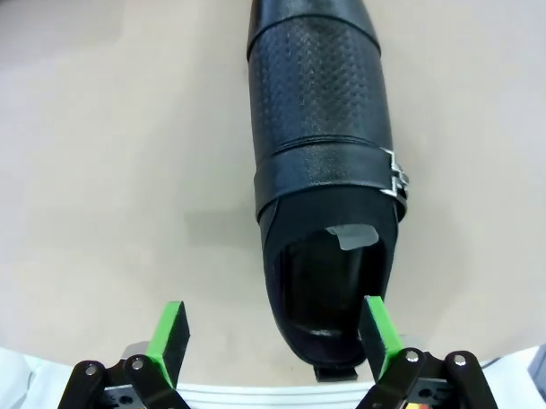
Input: Which sits closer to the camera, the buckle near (x=395, y=184) or point (x=443, y=27), in this frame?
Output: The buckle near (x=395, y=184) is nearer.
Input: Pick the nearer of point (x=354, y=47) and point (x=226, y=30).
Output: The closer one is point (x=354, y=47).
Input: Camera distance of point (x=52, y=56)?
Output: Roughly 19.7 centimeters from the viewpoint.
Input: How much distance lies between point (x=79, y=51) and the buckle near (x=395, y=184), point to point?
Output: 23.7 centimeters
Input: distance camera point (x=259, y=47)
Output: Point (x=259, y=47) sits about 17.1 centimeters away.
